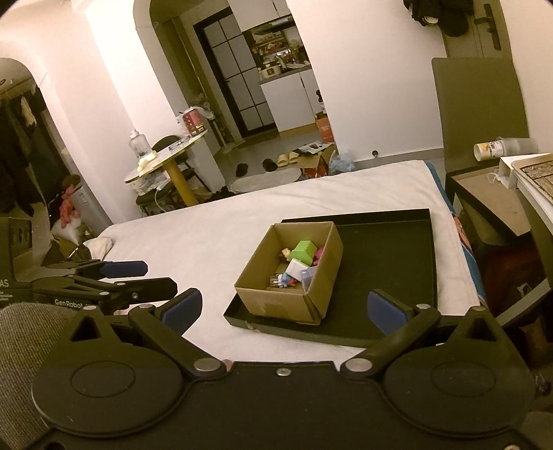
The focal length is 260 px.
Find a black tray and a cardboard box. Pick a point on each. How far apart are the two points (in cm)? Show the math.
Black tray: pixel (389, 247), depth ≈ 55.9 cm
Cardboard box: pixel (290, 303), depth ≈ 43.3 cm
Gap in the image plane ≈ 24.7 cm
Depth gap = 55.9 - 43.3 = 12.6 cm
Straight-line distance = sqrt(gap in the image plane^2 + depth gap^2) = sqrt(24.7^2 + 12.6^2) = 27.7 cm
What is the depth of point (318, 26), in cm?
123.9
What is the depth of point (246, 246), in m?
0.769
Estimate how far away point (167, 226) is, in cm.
110.4
